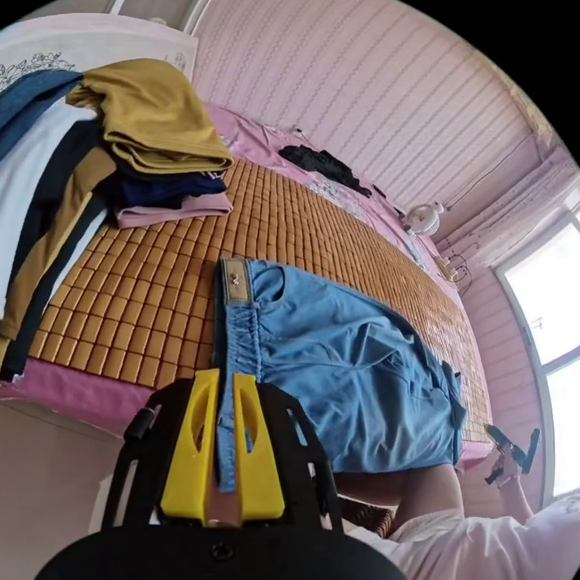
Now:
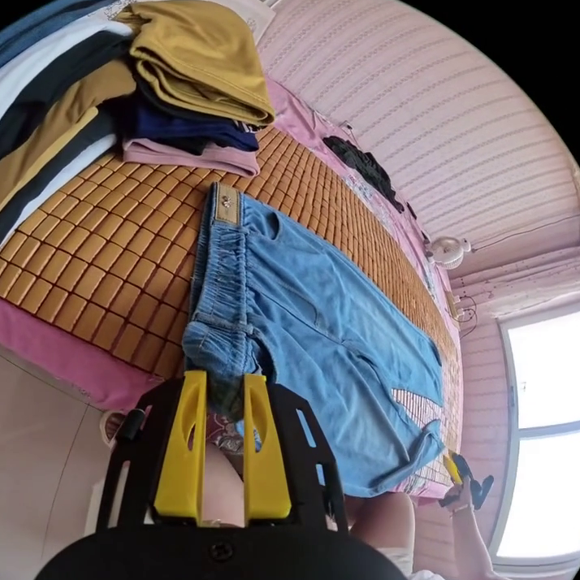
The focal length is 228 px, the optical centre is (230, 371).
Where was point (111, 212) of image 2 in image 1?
[124, 275]
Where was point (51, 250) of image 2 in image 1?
[84, 316]
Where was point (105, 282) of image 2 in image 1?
[136, 333]
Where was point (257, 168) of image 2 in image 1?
[229, 205]
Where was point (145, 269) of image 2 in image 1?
[165, 316]
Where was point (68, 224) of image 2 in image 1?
[91, 292]
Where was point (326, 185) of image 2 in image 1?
[292, 198]
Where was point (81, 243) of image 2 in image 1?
[107, 306]
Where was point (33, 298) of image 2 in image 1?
[80, 357]
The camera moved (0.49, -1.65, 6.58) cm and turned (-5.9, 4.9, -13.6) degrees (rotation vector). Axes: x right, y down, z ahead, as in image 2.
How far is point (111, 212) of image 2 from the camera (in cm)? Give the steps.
In image 1: (124, 275)
Lens distortion: too large to triangulate
Depth: about 26.3 cm
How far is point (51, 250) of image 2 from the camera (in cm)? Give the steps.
In image 1: (84, 316)
Lens distortion: too large to triangulate
Depth: about 22.2 cm
